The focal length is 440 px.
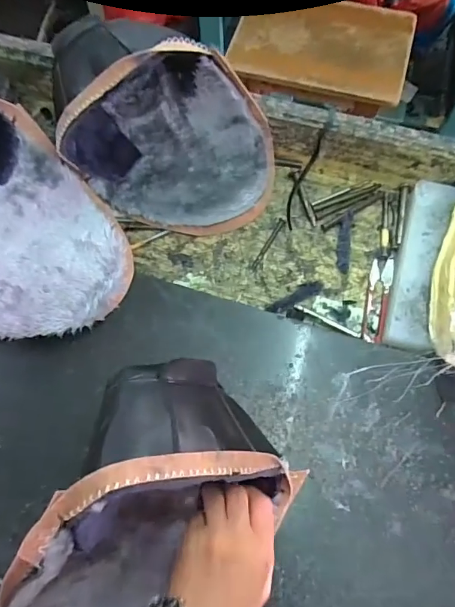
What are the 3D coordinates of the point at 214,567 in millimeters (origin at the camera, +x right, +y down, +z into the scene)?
(-9, 189, 316)

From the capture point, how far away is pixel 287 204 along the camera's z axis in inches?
21.37

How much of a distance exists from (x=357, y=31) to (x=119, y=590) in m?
1.06

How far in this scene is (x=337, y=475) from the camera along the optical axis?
41.2 centimetres

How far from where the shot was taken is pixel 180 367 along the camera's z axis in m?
0.36

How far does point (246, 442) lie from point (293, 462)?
87 millimetres

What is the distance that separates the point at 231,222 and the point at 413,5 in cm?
137.0

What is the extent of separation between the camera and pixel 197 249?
1.735ft

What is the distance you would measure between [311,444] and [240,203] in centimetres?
28.3

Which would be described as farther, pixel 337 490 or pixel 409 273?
pixel 409 273

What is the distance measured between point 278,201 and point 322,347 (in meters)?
0.20

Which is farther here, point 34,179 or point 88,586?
point 34,179

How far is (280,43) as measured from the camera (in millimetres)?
942

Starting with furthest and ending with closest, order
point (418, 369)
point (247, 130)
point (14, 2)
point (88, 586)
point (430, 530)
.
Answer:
1. point (14, 2)
2. point (247, 130)
3. point (418, 369)
4. point (430, 530)
5. point (88, 586)

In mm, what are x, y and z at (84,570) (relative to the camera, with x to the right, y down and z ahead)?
(-109, 204, 337)

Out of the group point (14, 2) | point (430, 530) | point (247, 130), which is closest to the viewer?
point (430, 530)

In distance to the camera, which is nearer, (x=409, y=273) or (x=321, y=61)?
(x=409, y=273)

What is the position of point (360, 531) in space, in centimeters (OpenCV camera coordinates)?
(11.9, 20.5, 39.6)

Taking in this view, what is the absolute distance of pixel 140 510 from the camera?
0.36 metres

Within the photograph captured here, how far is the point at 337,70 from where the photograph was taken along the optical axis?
93.8cm

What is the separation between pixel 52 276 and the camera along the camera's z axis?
45.0cm

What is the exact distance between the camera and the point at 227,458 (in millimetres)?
320

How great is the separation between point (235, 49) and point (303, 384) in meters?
0.79
